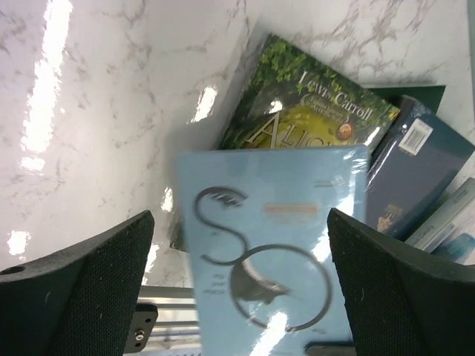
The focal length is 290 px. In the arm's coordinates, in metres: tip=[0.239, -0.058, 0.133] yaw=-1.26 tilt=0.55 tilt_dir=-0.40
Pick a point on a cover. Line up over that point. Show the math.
Cover: at (297, 103)
Where the gripper would land: (200, 159)
Gap right in the image ≈ 0.093 m
Gap up in the image ≈ 0.029 m
Image right, in the arm's axes = (cos(yaw), sin(yaw)) = (cos(-1.26), sin(-1.26)) = (0.306, -0.952)
Image up, in the arm's axes = (-sin(yaw), cos(yaw)) = (0.952, 0.306)
Move = gap right × image right + gap up × image up = 0.093 × (0.306, -0.952) + 0.029 × (0.952, 0.306) = (0.056, -0.080) m
Goal = tip + move = (0.239, -0.058) + (0.056, -0.080) = (0.295, -0.138) m
Length of the move = √(0.056² + (-0.080)²) = 0.098 m
Lined up already (within 0.02 m)? 0.098 ≥ 0.02, so no
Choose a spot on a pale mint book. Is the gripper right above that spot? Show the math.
Pale mint book: at (256, 205)
Where the gripper would land: (200, 159)
Gap right in the image ≈ 0.035 m
Gap up in the image ≈ -0.033 m
Image right, in the arm's axes = (cos(yaw), sin(yaw)) = (cos(-1.26), sin(-1.26)) = (0.306, -0.952)
Image up, in the arm's axes = (-sin(yaw), cos(yaw)) = (0.952, 0.306)
Move = gap right × image right + gap up × image up = 0.035 × (0.306, -0.952) + (-0.033) × (0.952, 0.306) = (-0.021, -0.043) m
Goal = tip + move = (0.239, -0.058) + (-0.021, -0.043) = (0.218, -0.101) m
Length of the move = √((-0.021)² + (-0.043)²) = 0.048 m
Lined up (within 0.02 m)? 0.048 ≥ 0.02, so no
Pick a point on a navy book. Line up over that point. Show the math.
Navy book: at (421, 153)
Where the gripper would land: (200, 159)
Gap right in the image ≈ 0.247 m
Gap up in the image ≈ -0.035 m, after correcting for the viewing angle (in raw pixels, the point is above the landing spot)
Image right, in the arm's axes = (cos(yaw), sin(yaw)) = (cos(-1.26), sin(-1.26)) = (0.306, -0.952)
Image up, in the arm's axes = (-sin(yaw), cos(yaw)) = (0.952, 0.306)
Move = gap right × image right + gap up × image up = 0.247 × (0.306, -0.952) + (-0.035) × (0.952, 0.306) = (0.042, -0.246) m
Goal = tip + move = (0.239, -0.058) + (0.042, -0.246) = (0.281, -0.304) m
Length of the move = √(0.042² + (-0.246)²) = 0.250 m
Lined up already (within 0.02 m)? 0.250 ≥ 0.02, so no
